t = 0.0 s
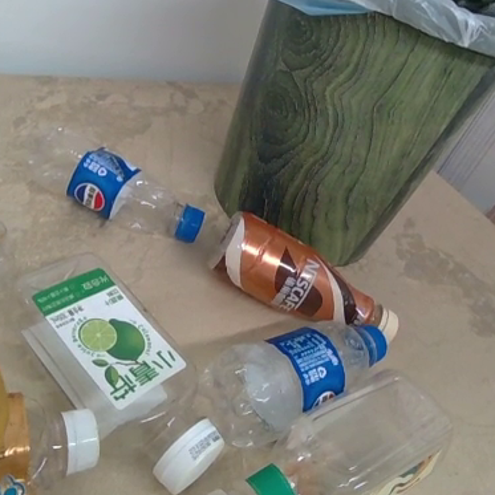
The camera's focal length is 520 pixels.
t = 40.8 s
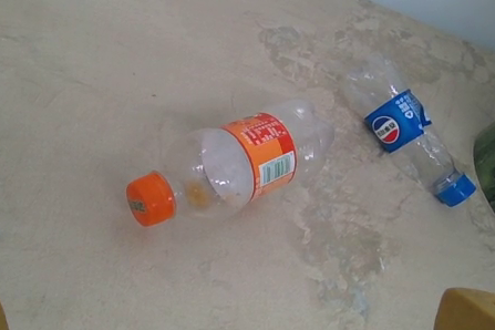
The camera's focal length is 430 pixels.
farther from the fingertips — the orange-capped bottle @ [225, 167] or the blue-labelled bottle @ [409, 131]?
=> blue-labelled bottle
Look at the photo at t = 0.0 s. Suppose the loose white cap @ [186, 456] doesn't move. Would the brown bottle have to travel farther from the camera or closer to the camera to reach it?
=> closer
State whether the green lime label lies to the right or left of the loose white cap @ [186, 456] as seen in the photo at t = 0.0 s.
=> left
